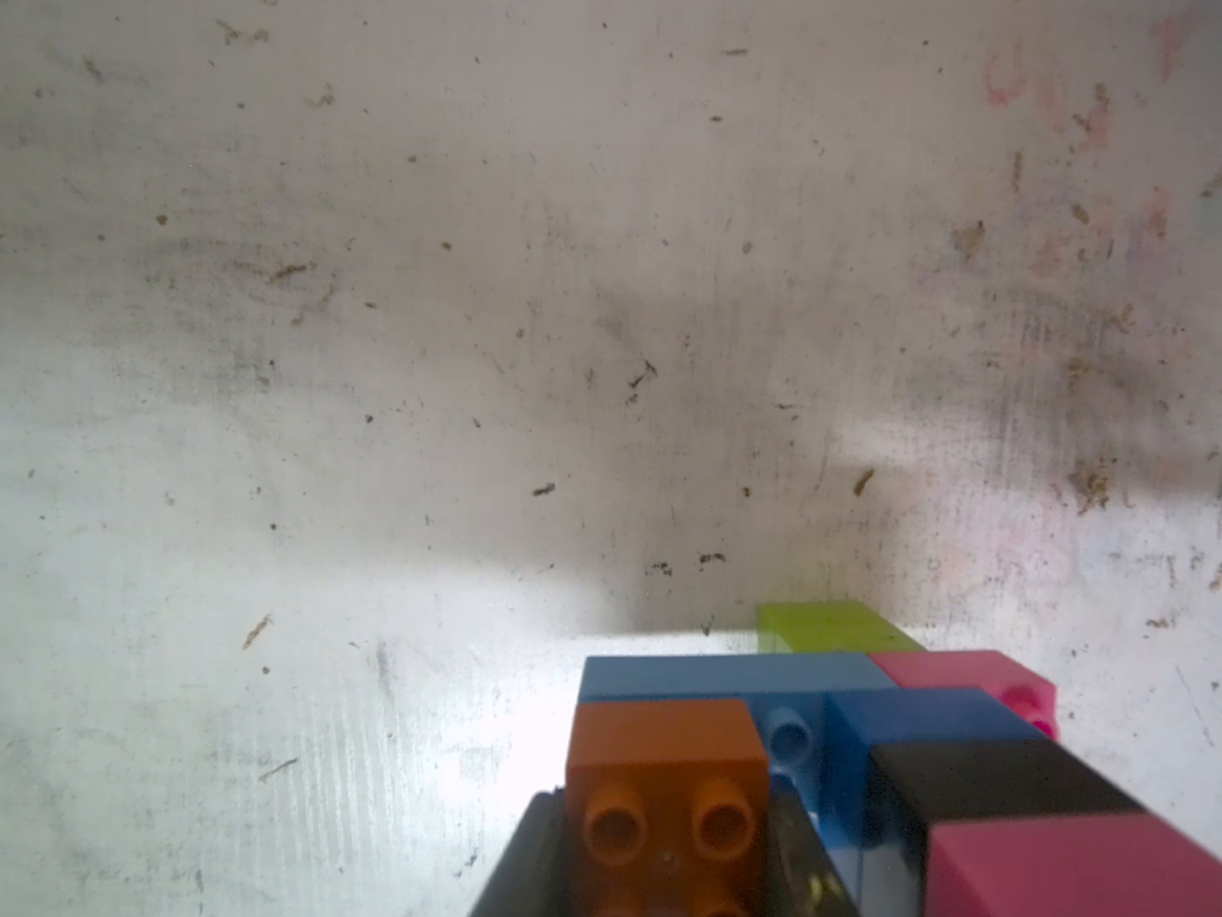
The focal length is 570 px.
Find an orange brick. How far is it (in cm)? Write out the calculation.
Pixel: (666, 840)
Edges: (577, 835), (761, 831)
Apparent size = sqrt((761 - 577)^2 + (835 - 831)^2) = 184 px
Actual size ≈ 2.7 cm
Distance from the camera = focal length * actual size / apparent size = 570 * 2.7 / 184 = 8.4 cm
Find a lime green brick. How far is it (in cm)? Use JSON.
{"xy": [824, 625], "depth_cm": 15.7}
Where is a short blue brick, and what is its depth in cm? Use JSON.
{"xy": [913, 717], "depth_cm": 11.1}
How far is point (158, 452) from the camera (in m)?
0.148
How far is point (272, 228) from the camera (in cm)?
14.5
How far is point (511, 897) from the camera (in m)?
0.071
